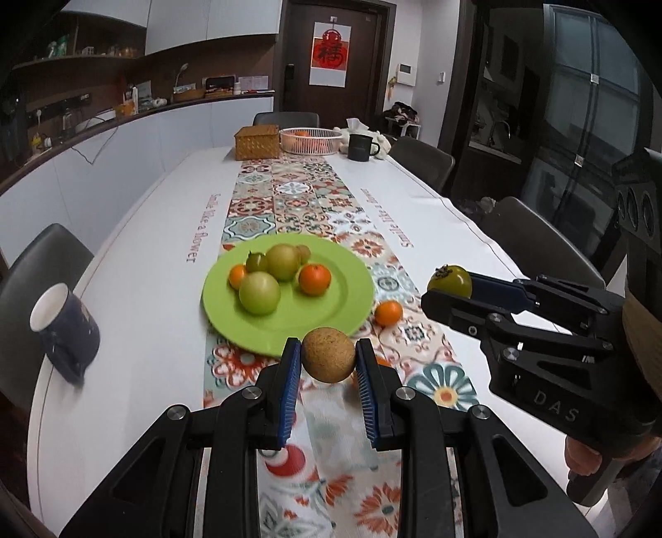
**Question:** If an editor dragged the two together until they overlapped, respecting occlusion by depth, which of the black mug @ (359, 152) or the brown fruit @ (327, 348) would stay fully visible?
**Answer:** the brown fruit

**Question:** If objects in the photo were listed from top to bottom, which of the black mug or the brown fruit @ (327, 348) would come later?
**Answer:** the brown fruit

